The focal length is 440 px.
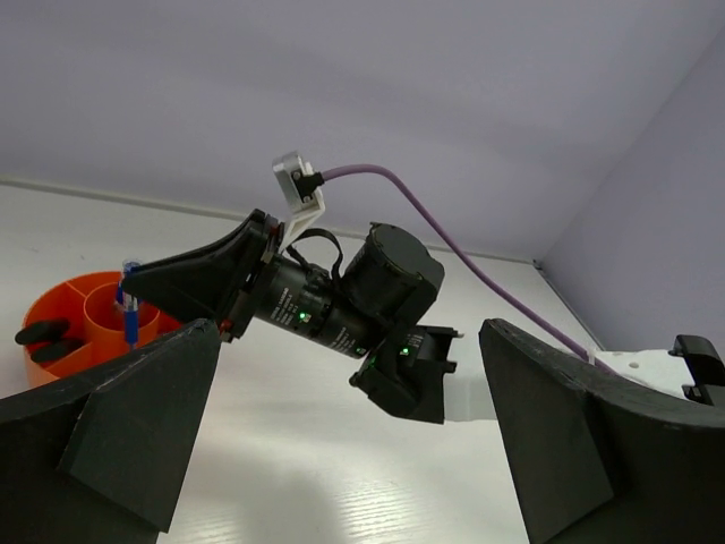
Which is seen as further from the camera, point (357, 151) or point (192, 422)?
point (357, 151)

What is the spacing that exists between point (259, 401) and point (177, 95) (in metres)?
0.459

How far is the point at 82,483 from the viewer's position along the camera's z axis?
0.080 metres

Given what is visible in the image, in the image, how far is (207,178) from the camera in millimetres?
745

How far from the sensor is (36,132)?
2.052 feet

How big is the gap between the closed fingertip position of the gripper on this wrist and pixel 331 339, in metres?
0.225

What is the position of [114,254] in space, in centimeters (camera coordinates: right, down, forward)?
(-33.8, -3.2, 59.3)

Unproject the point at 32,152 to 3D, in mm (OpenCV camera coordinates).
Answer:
(-489, -184, 642)

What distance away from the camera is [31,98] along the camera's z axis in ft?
1.955

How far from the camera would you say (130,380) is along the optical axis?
0.096 metres

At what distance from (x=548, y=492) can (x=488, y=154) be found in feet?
2.785

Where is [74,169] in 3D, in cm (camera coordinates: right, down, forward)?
(-44.9, -16.7, 67.5)

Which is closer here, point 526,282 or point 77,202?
point 77,202

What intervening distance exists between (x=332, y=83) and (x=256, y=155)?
172 millimetres

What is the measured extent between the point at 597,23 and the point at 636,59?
12.8 cm

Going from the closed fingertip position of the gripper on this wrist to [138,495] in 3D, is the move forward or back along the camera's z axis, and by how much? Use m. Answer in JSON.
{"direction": "back", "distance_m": 0.050}

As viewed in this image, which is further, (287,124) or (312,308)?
(287,124)

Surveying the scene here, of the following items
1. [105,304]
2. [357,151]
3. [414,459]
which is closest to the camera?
[105,304]

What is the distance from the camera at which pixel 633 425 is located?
0.066 meters

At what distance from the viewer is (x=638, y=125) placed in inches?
35.93

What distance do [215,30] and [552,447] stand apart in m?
0.679

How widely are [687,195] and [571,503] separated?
95.5 cm

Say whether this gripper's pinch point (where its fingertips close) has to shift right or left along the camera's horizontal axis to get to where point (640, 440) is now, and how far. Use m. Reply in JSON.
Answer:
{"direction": "right", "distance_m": 0.046}

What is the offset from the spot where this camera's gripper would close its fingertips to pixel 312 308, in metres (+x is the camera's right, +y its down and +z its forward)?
(-0.037, 0.008, 0.204)

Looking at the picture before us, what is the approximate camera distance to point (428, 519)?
47.6 cm

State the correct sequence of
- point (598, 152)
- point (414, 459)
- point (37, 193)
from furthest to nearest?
point (598, 152), point (37, 193), point (414, 459)

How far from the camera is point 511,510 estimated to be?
52.4 cm
